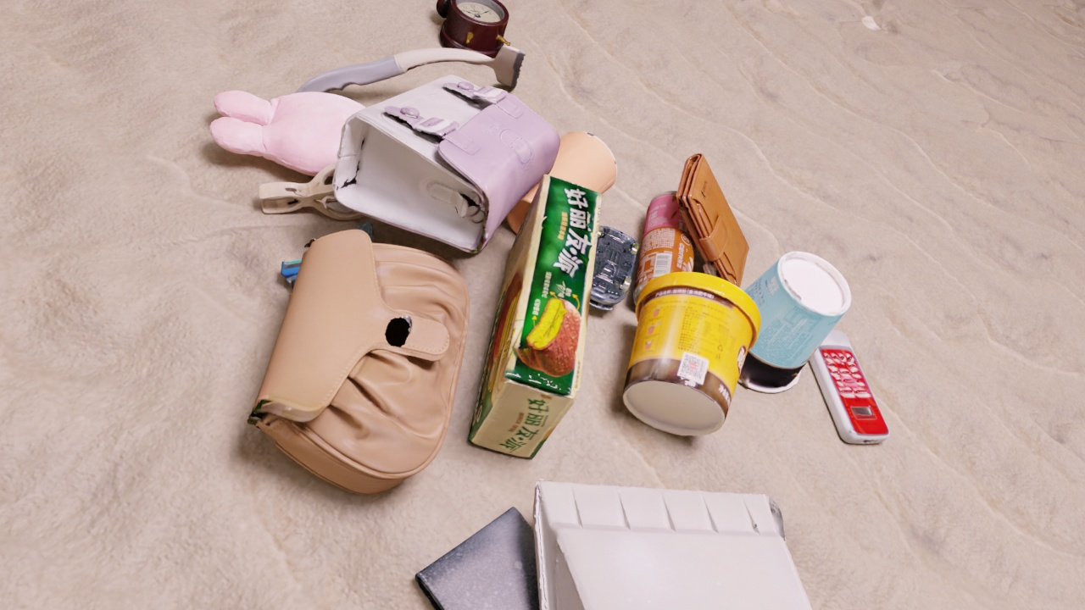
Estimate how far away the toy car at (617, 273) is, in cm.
81.3
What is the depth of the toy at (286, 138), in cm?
78.0
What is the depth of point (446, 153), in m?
0.660
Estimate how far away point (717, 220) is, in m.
0.833
